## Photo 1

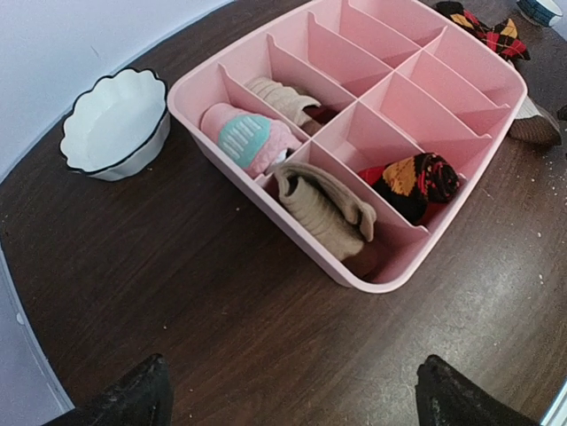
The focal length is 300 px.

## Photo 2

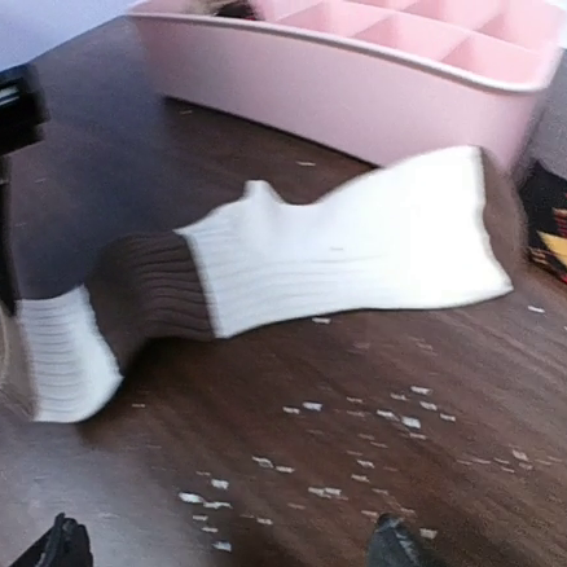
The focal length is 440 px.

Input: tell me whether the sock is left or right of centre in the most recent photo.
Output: right
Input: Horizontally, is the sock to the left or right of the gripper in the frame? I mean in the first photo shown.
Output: right
